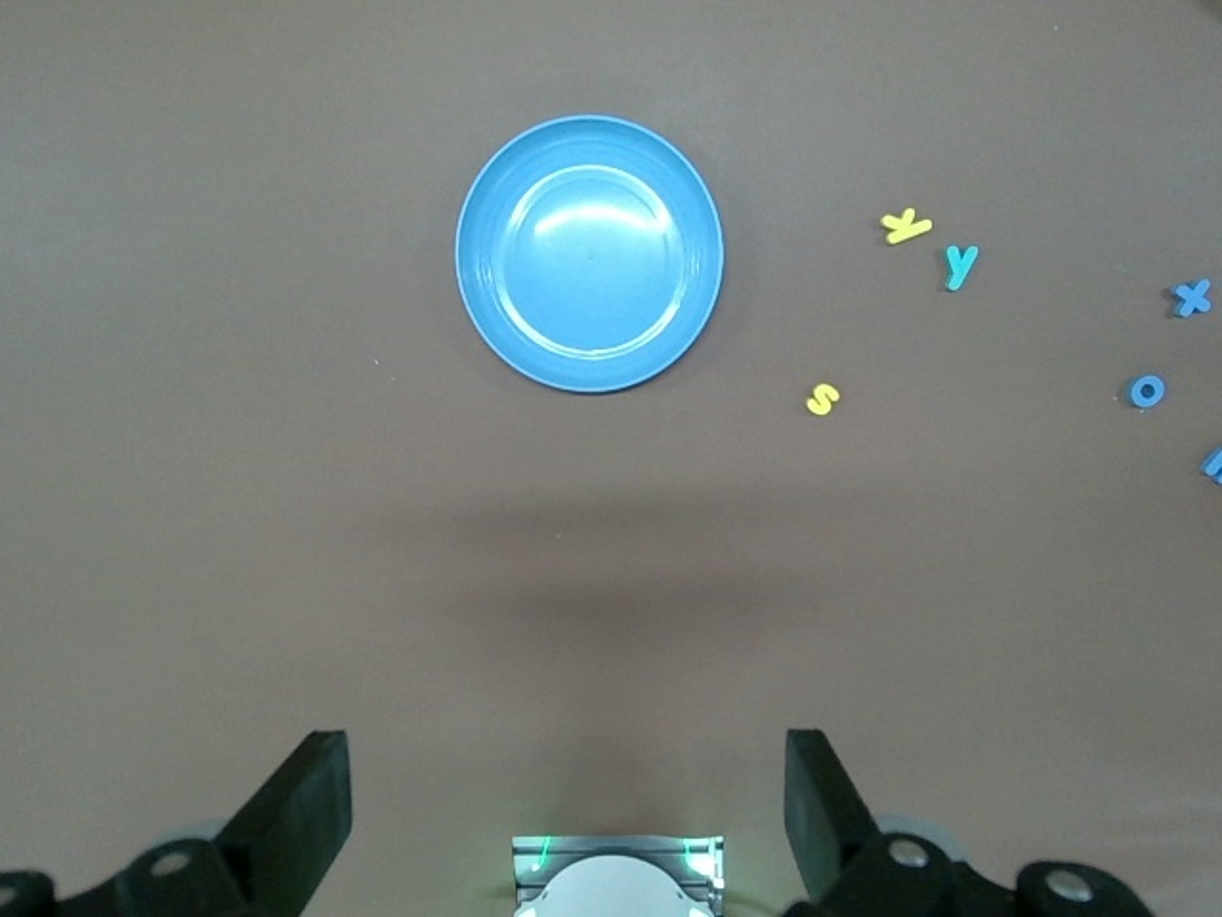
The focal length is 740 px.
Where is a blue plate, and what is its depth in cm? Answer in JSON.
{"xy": [587, 247], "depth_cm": 55.8}
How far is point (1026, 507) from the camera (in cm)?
59.9
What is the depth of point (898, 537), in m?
0.607
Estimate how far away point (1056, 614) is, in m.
0.617
